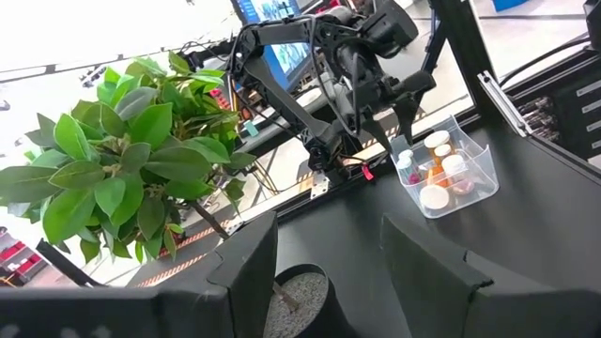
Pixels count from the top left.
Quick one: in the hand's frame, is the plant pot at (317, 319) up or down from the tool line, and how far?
Shift 0.230 metres down.
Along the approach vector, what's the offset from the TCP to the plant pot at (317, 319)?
I'd say 0.179 metres.
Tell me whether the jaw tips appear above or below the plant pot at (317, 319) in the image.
In the image, the jaw tips are above the plant pot at (317, 319).
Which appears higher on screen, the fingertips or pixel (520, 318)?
The fingertips are higher in the picture.
